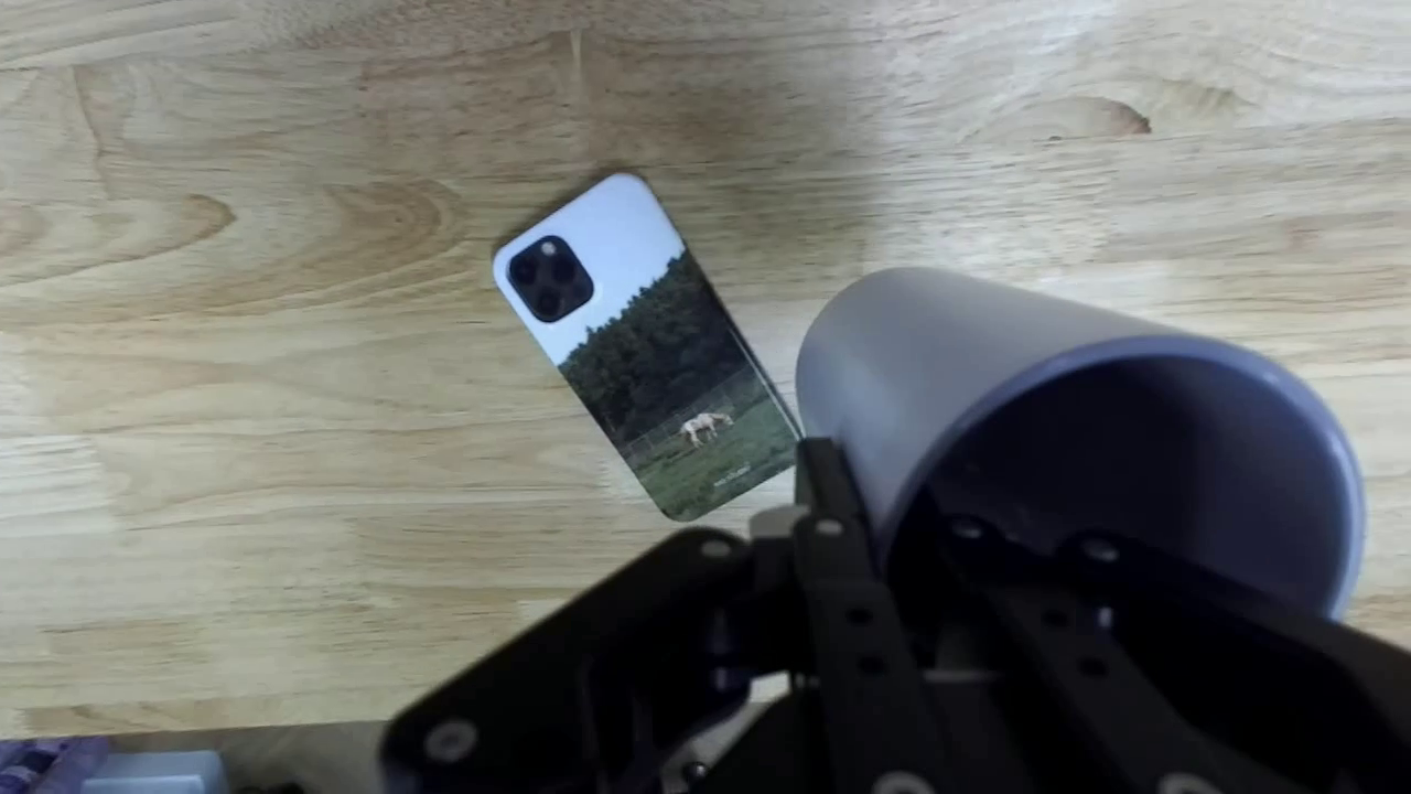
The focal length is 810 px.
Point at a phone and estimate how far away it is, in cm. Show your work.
Pixel: (600, 279)
Endpoints: (556, 212), (743, 492)
Span in the image = sqrt((743 - 556)**2 + (492 - 212)**2) = 337 px
Actual span ~ 15.0 cm
Distance = focal length * actual span / span in the image = 810 * 15.0 / 337 = 36.1 cm
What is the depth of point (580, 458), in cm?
37.4
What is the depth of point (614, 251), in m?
0.329
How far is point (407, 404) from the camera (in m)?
0.364
